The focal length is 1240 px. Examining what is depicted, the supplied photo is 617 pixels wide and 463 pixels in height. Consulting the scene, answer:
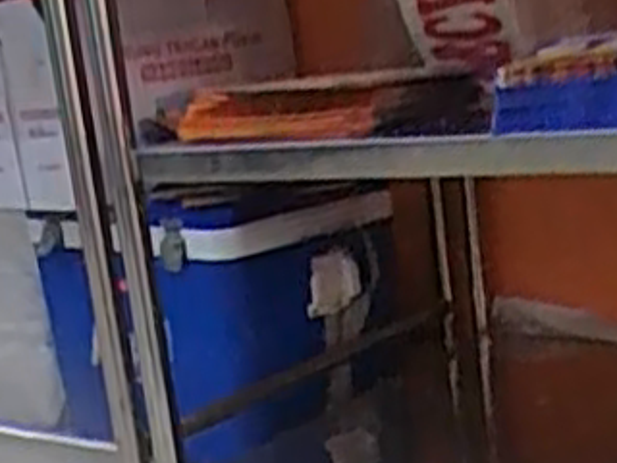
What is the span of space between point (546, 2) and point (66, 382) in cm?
95.6

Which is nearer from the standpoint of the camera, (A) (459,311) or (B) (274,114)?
(B) (274,114)

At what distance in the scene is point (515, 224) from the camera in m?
1.535

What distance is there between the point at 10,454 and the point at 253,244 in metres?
0.425

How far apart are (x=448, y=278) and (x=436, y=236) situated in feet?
0.225

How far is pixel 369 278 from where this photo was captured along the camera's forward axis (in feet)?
5.168

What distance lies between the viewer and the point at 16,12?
4.705 ft

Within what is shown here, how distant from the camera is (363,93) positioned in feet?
3.494

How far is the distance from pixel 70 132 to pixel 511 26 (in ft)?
1.839

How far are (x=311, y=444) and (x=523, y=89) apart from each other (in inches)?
25.97

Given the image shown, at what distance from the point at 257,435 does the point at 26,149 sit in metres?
0.455

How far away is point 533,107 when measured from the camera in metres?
0.941

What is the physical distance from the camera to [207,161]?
1.182 m

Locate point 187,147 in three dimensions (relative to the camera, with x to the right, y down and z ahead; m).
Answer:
(-0.111, -0.077, 1.166)

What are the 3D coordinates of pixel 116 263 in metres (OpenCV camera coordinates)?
(-0.244, 0.041, 1.596)

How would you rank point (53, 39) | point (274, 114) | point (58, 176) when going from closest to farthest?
point (274, 114) → point (53, 39) → point (58, 176)

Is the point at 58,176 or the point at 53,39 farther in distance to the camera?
the point at 58,176

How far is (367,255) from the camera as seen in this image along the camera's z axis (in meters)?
1.550

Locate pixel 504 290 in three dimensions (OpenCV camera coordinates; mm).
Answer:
(255, 76, 1609)

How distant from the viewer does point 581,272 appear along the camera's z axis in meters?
1.573

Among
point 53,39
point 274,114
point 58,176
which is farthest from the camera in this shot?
point 58,176

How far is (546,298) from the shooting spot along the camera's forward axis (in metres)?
1.594
